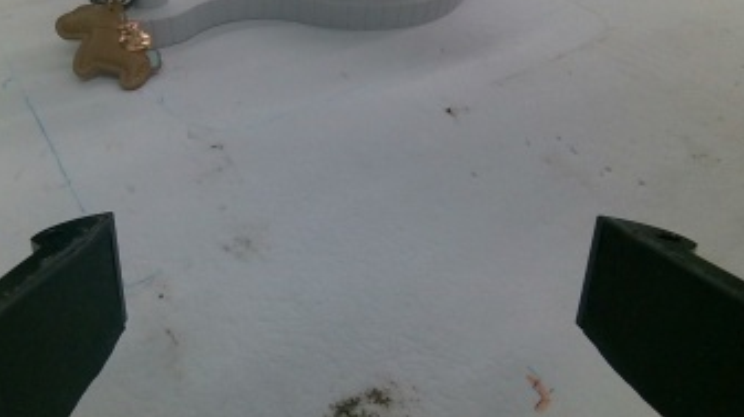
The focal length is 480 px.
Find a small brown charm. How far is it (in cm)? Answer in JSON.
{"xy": [115, 54], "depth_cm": 23.7}
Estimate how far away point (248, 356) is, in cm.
14.9
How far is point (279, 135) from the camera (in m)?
0.22
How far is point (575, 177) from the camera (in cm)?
20.9
